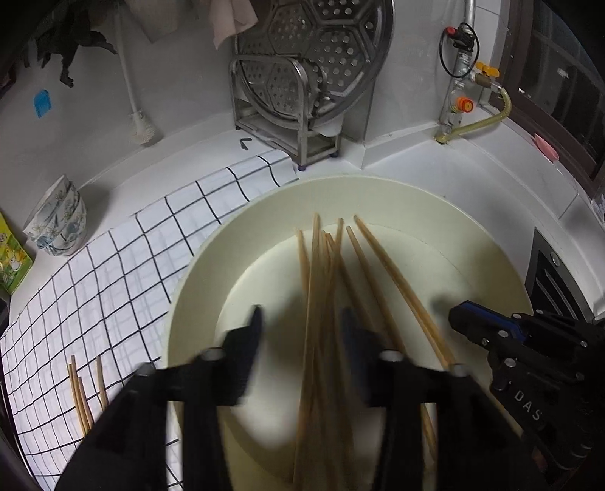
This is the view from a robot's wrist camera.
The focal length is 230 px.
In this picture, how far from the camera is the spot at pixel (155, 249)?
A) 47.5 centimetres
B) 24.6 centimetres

B)

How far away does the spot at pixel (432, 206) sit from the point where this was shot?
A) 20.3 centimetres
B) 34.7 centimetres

A)

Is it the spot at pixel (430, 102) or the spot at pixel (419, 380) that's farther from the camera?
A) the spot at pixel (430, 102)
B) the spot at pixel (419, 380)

A)

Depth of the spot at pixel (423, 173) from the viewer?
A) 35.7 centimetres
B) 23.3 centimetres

A)

